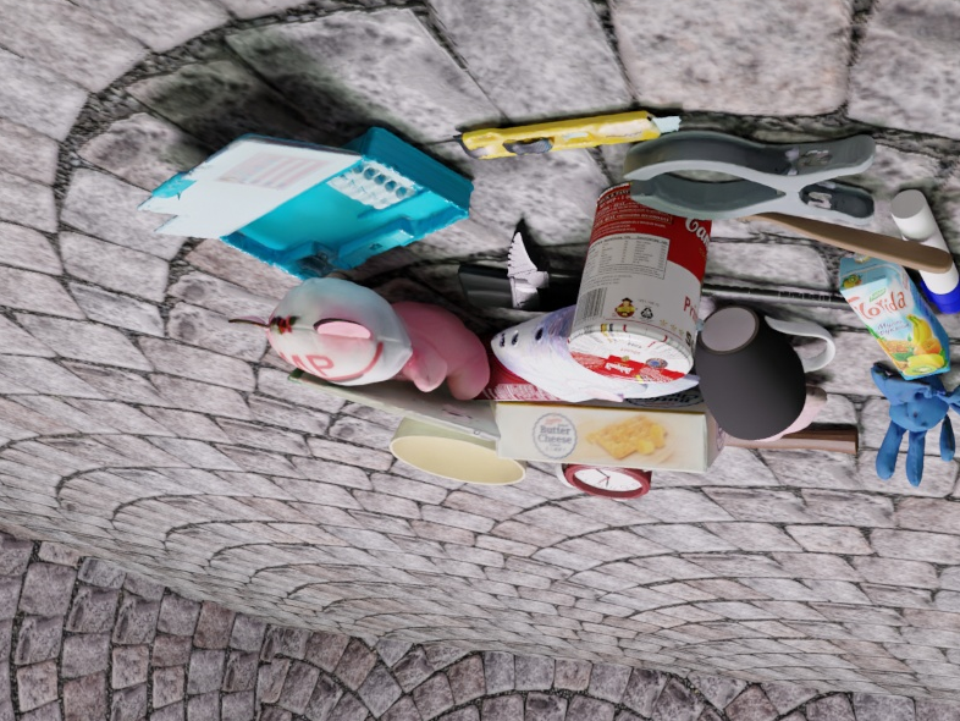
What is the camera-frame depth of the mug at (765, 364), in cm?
92.8
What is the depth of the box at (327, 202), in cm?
82.9
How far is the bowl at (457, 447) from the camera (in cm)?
122.4
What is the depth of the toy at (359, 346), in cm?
94.7
